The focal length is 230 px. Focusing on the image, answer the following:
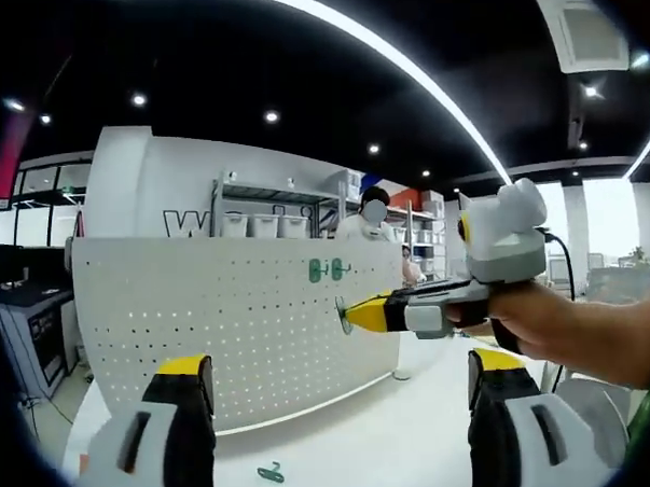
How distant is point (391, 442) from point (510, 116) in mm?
3770

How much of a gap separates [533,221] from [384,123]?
10.893 feet

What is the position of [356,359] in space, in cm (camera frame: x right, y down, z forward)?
(7.0, 26.9, 47.8)

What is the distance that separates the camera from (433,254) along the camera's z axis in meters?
4.334

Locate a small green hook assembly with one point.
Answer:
[341,316]

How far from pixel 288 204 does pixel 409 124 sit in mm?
2111

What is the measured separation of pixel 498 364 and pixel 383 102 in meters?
3.070

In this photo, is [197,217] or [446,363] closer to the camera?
[446,363]

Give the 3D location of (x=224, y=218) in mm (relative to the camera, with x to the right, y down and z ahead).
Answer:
(-982, -251, 2074)

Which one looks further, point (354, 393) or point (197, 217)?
point (197, 217)

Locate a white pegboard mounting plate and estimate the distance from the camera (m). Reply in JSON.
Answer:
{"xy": [203, 321], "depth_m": 0.308}

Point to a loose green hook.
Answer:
(271, 474)

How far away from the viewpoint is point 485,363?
0.074 meters

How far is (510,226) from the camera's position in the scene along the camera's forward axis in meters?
0.120

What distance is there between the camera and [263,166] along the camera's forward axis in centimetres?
291.5

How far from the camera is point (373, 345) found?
1.679ft

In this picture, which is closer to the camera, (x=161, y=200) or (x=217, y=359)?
(x=217, y=359)

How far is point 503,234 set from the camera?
123 mm

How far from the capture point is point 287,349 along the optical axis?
386mm

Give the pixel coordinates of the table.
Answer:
[365, 449]

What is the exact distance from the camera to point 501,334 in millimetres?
151
